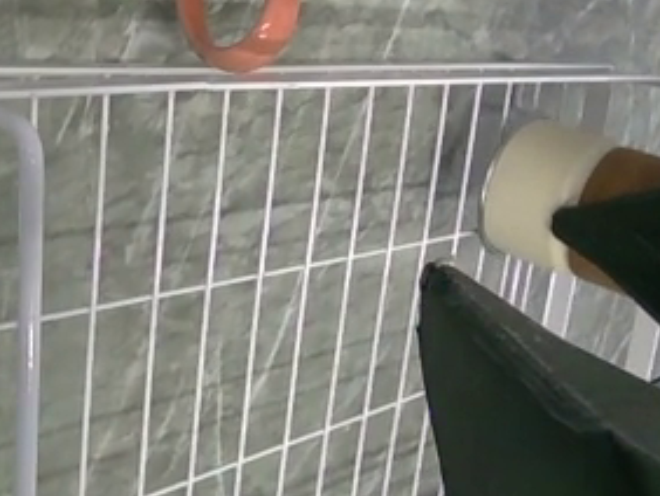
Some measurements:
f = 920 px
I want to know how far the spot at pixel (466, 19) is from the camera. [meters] 0.50 meters from the camera.
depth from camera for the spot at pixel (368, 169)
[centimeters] About 48 centimeters from the camera.
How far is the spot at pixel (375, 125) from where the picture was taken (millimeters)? Close to 471 millimeters.
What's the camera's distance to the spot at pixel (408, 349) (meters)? 0.55 meters or so.
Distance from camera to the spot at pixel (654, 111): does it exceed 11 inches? yes
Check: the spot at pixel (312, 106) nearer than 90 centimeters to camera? yes
